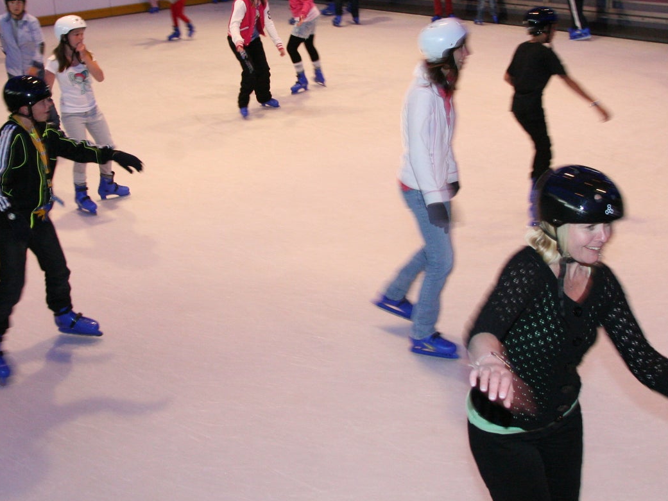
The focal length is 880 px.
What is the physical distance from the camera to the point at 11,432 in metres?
3.59

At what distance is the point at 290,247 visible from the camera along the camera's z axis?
5202 mm

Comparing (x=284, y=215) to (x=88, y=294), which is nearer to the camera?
(x=88, y=294)

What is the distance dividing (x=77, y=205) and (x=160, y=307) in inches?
73.0

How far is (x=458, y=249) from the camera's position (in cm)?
505

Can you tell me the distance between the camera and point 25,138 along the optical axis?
366cm

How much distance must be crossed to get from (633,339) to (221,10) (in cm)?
1515

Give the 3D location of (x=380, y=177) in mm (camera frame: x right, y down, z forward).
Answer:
(335, -529, 6300)

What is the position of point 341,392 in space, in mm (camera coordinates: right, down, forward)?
(29, 580, 3699)

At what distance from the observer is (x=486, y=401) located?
213 cm

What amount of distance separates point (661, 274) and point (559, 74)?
1223 mm

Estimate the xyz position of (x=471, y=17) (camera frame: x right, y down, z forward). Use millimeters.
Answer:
(2165, -3659, 13626)

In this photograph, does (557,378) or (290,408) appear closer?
(557,378)

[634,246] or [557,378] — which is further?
[634,246]

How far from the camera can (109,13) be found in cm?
1626

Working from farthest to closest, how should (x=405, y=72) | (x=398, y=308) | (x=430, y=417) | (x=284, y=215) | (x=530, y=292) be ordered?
(x=405, y=72) > (x=284, y=215) > (x=398, y=308) > (x=430, y=417) > (x=530, y=292)

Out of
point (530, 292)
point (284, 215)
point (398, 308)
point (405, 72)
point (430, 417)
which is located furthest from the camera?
point (405, 72)

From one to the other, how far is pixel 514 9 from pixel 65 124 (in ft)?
29.4

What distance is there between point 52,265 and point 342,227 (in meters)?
1.93

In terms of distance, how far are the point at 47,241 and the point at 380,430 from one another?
5.73 ft

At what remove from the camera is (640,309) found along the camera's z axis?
14.0 feet

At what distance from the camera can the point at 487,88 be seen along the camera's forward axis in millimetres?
8811

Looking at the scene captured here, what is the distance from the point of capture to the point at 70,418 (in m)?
3.66
